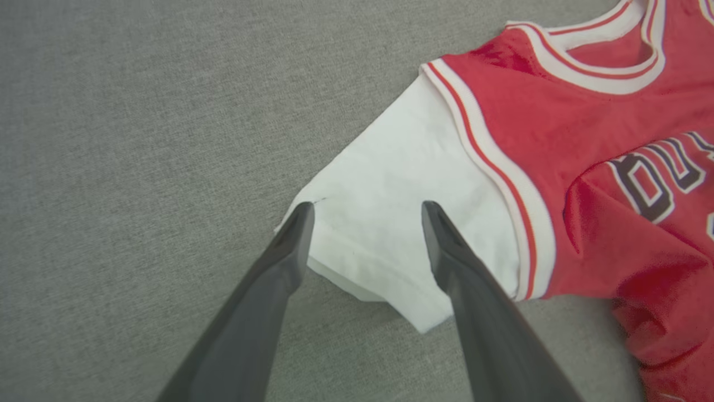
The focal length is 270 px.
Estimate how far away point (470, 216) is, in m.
0.140
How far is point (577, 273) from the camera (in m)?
0.138
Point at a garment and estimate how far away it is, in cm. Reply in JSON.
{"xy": [578, 101], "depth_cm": 16.7}
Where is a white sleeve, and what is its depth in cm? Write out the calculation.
Location: (403, 166)
Edges: (321, 274), (485, 175)
Size in pixels = sqrt((485 - 321)^2 + (274 - 175)^2) = 192 px
True size: about 10.2 cm
Depth = focal length * true size / size in pixels = 270 * 10.2 / 192 = 14.3 cm
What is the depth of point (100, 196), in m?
0.133
